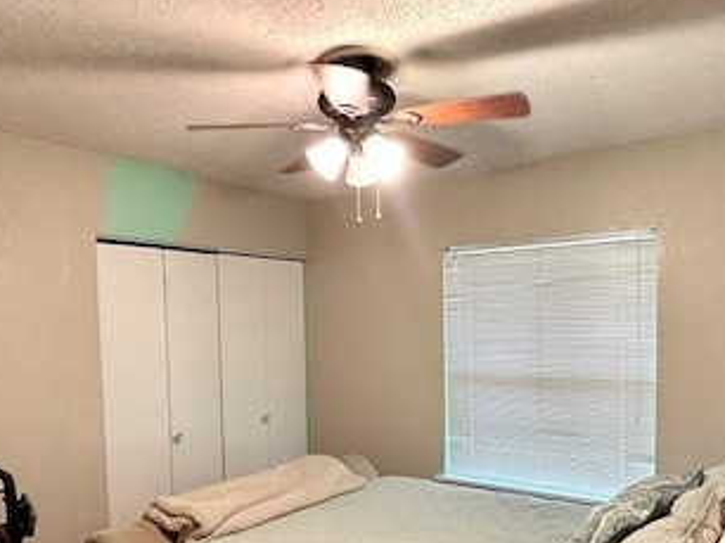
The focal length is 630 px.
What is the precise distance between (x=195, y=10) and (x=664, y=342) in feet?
8.03

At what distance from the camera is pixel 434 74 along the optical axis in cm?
230

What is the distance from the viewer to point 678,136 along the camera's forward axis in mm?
3013

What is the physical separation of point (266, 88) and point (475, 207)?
157 cm

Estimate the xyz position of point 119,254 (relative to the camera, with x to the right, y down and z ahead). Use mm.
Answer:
(-1199, -60, 3115)

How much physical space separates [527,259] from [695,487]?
1643mm

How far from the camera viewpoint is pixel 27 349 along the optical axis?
267 cm

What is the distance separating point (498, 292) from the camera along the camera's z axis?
11.5 feet

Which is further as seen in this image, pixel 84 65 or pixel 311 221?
pixel 311 221

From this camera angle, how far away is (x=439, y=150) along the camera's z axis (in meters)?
2.63

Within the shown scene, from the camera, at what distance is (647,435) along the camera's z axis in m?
3.03

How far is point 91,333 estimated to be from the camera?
293cm

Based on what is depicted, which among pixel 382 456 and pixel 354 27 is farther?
pixel 382 456

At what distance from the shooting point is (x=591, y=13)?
1.91 m

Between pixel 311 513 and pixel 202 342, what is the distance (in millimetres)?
1251

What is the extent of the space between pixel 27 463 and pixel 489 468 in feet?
7.79

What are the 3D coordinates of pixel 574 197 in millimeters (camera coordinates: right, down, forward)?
(1041, -333, 3253)

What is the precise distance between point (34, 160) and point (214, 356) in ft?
4.43

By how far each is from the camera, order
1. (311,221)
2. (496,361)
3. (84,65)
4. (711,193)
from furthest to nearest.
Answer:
(311,221), (496,361), (711,193), (84,65)

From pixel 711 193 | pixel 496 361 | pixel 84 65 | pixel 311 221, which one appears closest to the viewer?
pixel 84 65

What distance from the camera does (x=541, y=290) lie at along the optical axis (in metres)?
3.38

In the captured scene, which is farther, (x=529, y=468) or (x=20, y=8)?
(x=529, y=468)

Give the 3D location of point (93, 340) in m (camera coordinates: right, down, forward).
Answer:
(-1.28, 0.34, 2.94)
